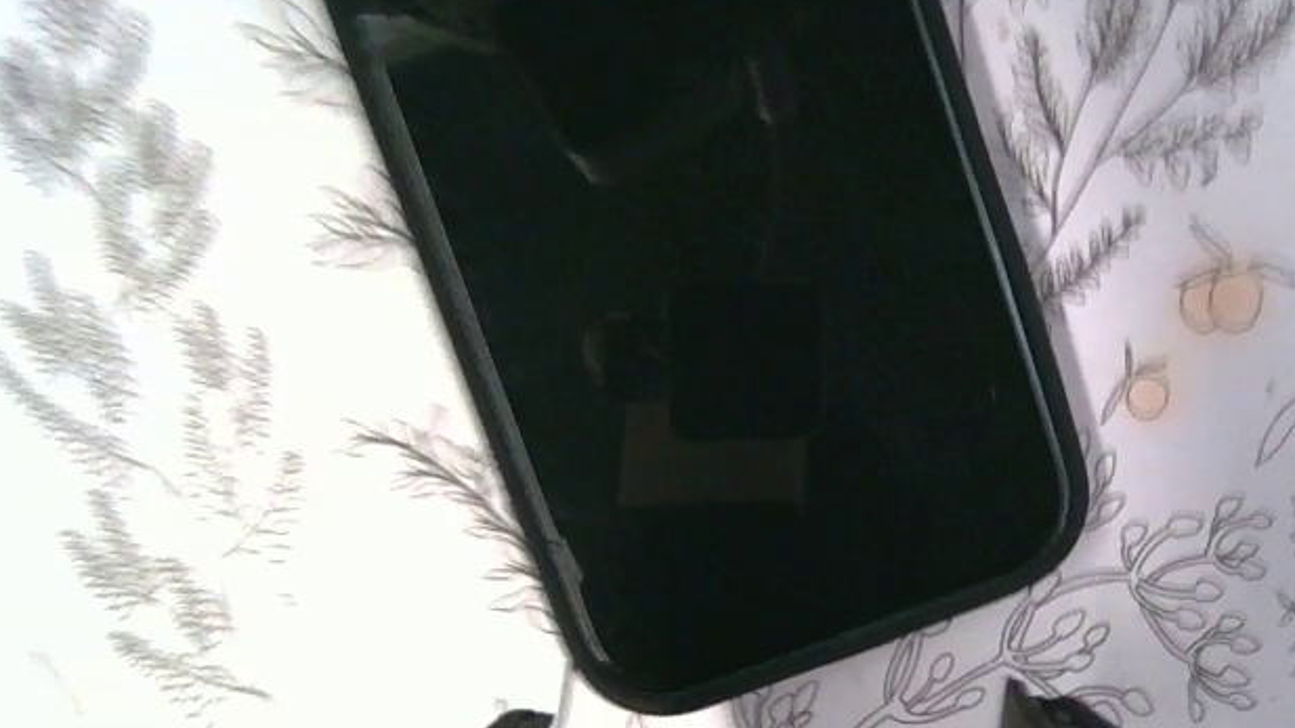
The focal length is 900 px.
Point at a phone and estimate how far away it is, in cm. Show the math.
Pixel: (723, 257)
Edge pixels: (450, 334), (980, 144)
Size in the image = sqrt((980 - 450)**2 + (334 - 144)**2) = 563 px
True size ~ 8.0 cm
Distance from the camera = focal length * true size / size in the image = 900 * 8.0 / 563 = 12.8 cm
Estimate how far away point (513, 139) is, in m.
0.124
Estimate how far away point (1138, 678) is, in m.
0.141
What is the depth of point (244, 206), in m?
0.124
